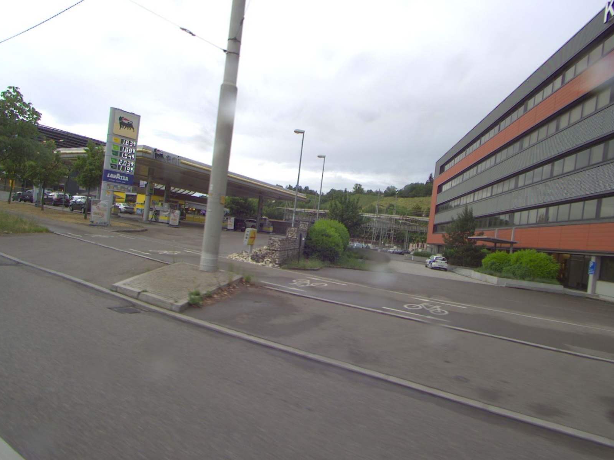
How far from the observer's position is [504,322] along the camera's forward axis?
8.58m

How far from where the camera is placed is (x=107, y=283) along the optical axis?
836 centimetres

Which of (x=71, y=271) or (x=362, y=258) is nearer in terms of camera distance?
(x=71, y=271)

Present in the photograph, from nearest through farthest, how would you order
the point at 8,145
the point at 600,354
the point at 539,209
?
the point at 600,354
the point at 8,145
the point at 539,209

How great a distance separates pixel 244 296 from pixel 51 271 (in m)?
4.68

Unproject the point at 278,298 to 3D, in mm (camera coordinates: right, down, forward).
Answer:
(-670, 1517, 8679)

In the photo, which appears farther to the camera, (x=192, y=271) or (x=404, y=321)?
(x=192, y=271)

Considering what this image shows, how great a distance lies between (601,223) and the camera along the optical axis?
25.6 metres

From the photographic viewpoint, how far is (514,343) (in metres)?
6.76

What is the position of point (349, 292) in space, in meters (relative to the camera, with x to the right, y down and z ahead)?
(1.16, 1.66, 10.39)

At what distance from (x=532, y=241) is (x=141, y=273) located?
118 feet

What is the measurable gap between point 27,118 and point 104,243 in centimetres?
785

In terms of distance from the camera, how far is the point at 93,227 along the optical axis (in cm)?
2216

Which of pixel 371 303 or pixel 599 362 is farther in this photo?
pixel 371 303

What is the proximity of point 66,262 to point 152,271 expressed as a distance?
248 centimetres

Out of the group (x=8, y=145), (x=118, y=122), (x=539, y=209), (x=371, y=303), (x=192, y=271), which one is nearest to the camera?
(x=371, y=303)

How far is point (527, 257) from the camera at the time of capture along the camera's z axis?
30.6m

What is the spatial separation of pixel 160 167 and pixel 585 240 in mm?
35465

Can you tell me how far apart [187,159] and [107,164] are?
1082cm

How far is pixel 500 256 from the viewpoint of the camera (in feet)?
108

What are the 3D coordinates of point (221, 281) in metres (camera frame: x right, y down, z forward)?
(-2.06, 1.21, 9.15)

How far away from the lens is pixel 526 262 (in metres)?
30.2

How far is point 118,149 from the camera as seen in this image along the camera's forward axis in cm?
2375
